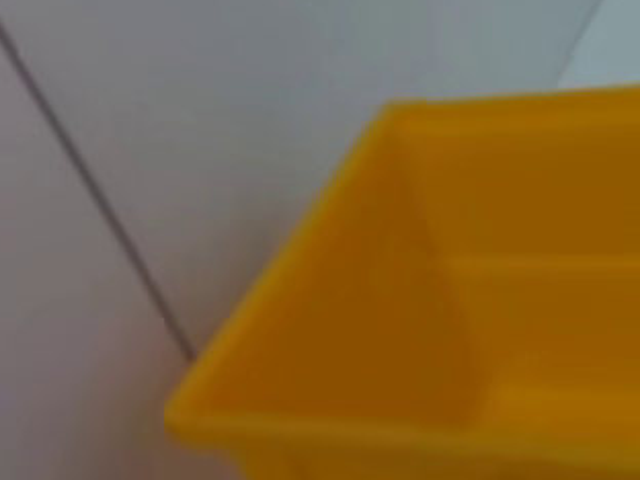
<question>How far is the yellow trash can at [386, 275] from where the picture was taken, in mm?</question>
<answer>approx. 395 millimetres</answer>
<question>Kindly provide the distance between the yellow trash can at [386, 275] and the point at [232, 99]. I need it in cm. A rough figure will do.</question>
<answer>approx. 8 centimetres</answer>
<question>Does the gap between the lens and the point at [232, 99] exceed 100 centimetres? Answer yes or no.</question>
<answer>no</answer>
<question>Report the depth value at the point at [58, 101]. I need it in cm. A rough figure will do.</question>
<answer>approx. 36 centimetres</answer>
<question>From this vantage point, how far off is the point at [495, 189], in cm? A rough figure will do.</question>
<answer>approx. 39 centimetres</answer>
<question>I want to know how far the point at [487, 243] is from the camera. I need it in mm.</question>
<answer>approx. 412 millimetres</answer>
